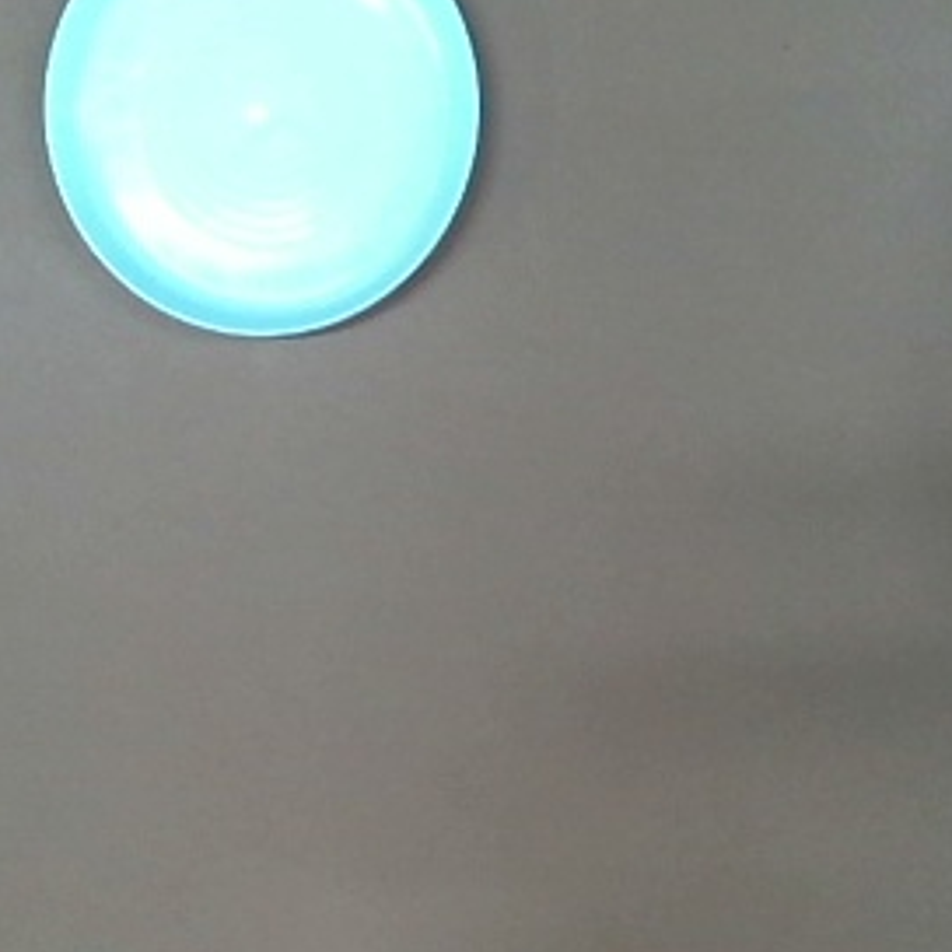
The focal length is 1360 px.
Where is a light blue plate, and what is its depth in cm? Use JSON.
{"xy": [260, 68], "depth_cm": 57.8}
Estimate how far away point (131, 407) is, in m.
0.615
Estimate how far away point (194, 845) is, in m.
0.653
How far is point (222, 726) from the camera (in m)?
0.640
